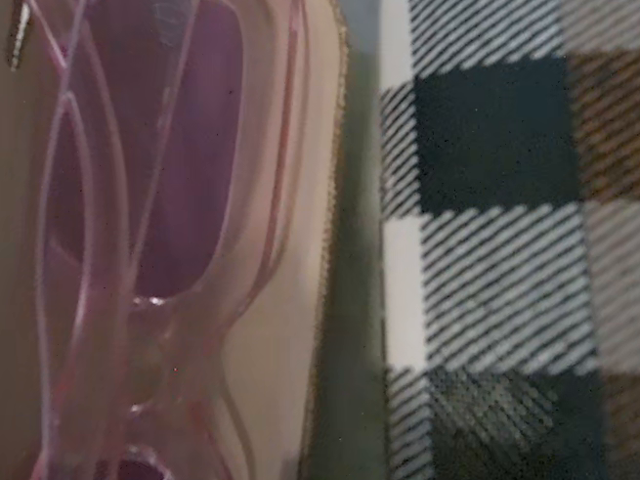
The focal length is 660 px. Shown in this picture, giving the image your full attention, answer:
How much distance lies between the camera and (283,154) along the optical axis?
0.105 metres

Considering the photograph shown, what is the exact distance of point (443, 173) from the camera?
8.2cm

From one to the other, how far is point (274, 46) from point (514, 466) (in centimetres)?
6.6

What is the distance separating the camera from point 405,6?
0.089 metres

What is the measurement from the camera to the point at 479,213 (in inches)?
3.13

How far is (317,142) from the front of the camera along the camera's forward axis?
0.106 m

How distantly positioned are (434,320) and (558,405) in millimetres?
15

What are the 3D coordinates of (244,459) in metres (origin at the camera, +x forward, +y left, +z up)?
(0.102, 0.012, -0.030)

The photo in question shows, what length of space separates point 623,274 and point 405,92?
3.2 cm

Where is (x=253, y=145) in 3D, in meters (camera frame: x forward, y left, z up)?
(0.104, 0.011, 0.014)

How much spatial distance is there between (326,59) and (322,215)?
0.94 inches

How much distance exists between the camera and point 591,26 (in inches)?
3.13

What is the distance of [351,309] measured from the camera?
12.0cm

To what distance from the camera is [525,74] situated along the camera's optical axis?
80 mm

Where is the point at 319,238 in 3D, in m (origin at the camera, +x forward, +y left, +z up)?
(0.105, 0.001, 0.001)

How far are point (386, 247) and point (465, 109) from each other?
19 millimetres

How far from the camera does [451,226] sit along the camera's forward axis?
81 mm
